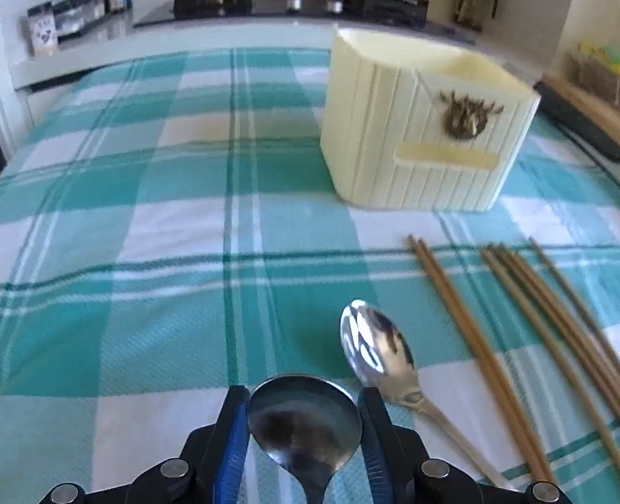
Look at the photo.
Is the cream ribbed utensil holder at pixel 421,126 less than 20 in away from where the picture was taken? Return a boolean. True
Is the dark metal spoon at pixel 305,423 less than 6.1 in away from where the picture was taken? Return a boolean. True
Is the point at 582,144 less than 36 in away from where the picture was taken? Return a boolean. True
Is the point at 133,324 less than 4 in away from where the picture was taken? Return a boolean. False
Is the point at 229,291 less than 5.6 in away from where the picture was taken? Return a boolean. False
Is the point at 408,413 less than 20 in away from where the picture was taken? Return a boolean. True
